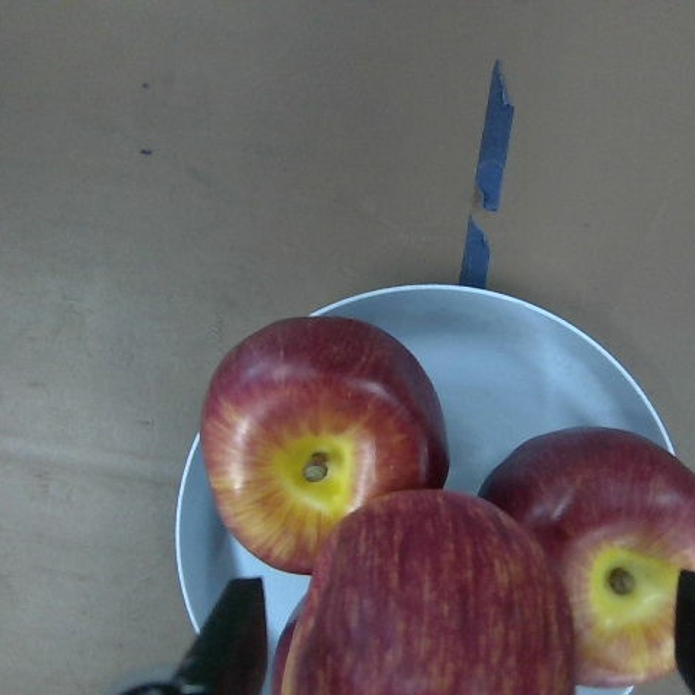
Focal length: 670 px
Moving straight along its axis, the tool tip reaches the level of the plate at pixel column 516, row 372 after 8.4 cm.
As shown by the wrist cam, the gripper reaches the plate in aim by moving up.
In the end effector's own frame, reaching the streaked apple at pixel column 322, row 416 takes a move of 3.8 cm left, 3.8 cm up and 2.3 cm forward.
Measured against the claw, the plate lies right.
